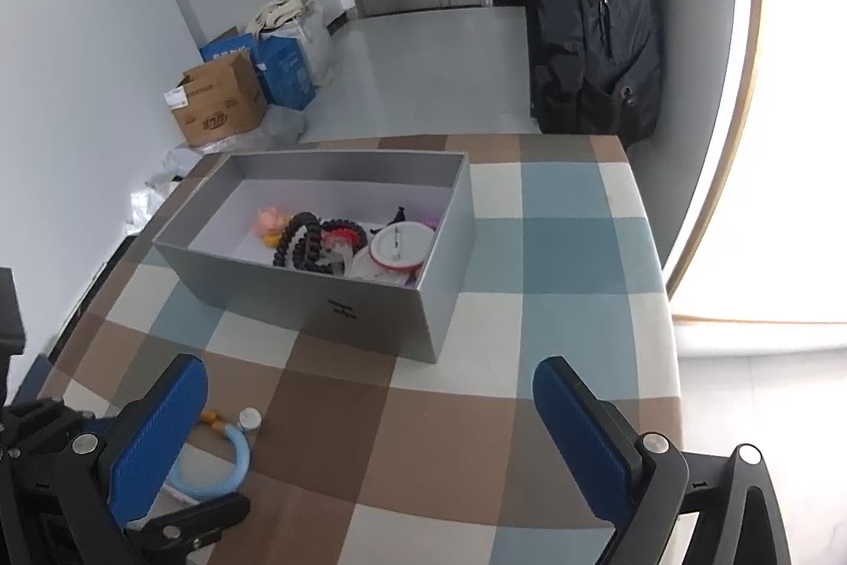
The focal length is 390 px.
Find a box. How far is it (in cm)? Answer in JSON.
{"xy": [229, 246], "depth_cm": 29.3}
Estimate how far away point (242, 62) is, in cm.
108.7
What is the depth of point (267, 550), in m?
0.139
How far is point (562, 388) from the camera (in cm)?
8.7
